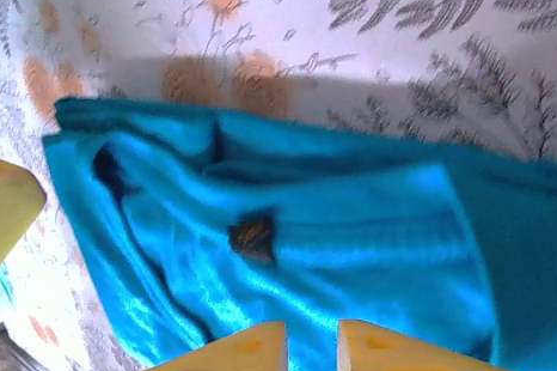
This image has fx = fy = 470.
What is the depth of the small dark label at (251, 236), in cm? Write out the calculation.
Actual size ≈ 1.2 cm
Edge pixels: (251, 219), (252, 259)
Size in pixels = √((252 - 251)² + (259 - 219)²) = 40 px
Depth = focal length × actual size / size in pixels = 470 × 1.2 / 40 = 14.1 cm
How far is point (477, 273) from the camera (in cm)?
10.6
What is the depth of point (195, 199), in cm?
16.3
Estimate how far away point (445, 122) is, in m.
0.129
